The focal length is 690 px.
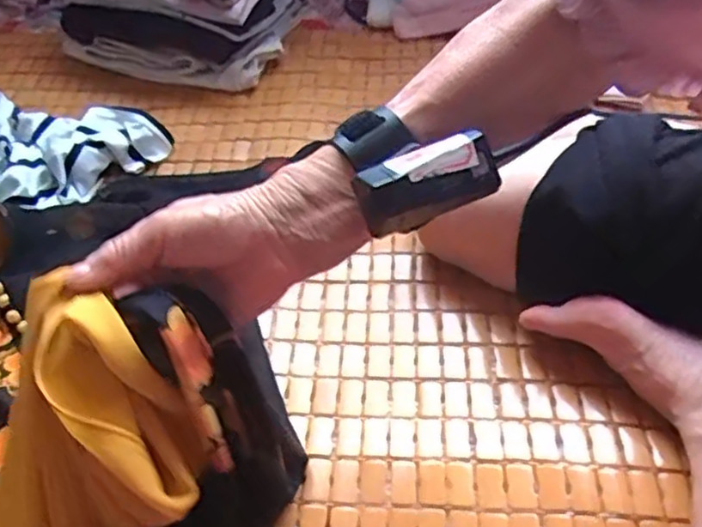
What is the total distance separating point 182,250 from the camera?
0.35 m

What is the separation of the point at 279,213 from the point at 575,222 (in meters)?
0.24

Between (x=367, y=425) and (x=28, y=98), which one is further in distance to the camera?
(x=28, y=98)

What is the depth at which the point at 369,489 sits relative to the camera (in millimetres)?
482

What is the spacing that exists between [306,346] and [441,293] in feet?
0.42

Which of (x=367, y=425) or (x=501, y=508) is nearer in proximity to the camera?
(x=501, y=508)

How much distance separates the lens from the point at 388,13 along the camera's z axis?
91.6 centimetres

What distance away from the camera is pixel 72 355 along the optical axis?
335 mm

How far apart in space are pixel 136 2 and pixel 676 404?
2.420 feet

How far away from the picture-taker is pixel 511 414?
523mm

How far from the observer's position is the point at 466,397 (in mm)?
533

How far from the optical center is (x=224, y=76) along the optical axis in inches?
33.73

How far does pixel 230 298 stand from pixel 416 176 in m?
0.12

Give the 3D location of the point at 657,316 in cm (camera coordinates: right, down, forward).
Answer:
(21.4, 3.7, 49.4)

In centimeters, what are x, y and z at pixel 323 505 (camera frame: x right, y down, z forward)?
(-1.9, 16.7, 47.5)

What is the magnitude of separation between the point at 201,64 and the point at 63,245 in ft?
1.06

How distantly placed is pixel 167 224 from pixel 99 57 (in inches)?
24.56

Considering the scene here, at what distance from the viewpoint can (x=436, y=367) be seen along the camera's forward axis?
21.72 inches

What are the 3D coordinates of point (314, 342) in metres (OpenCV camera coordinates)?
(-0.031, 0.067, 0.577)

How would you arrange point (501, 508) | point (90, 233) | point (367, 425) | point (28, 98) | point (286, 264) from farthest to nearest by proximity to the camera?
point (28, 98) > point (90, 233) > point (367, 425) > point (501, 508) > point (286, 264)

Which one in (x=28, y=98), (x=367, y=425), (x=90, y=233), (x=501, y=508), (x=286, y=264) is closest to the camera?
(x=286, y=264)

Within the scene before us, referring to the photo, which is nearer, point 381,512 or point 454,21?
point 381,512

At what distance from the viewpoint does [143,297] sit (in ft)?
1.17
